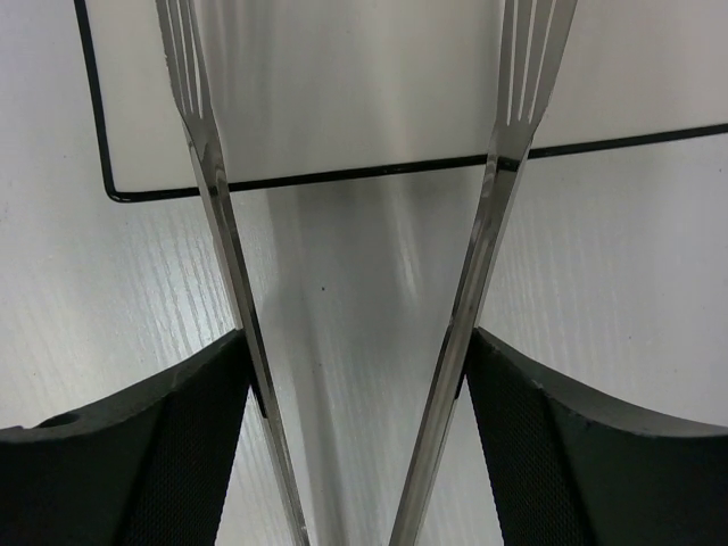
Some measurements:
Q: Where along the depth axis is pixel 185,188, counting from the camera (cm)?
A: About 14.1 cm from the camera.
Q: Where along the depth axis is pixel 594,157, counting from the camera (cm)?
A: About 15.2 cm from the camera.
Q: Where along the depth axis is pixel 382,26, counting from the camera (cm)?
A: About 13.7 cm from the camera.
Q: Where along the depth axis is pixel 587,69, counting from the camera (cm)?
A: About 14.3 cm from the camera.
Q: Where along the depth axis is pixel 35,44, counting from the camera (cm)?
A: About 14.0 cm from the camera.
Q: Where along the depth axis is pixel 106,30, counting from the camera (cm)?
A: About 13.1 cm from the camera.
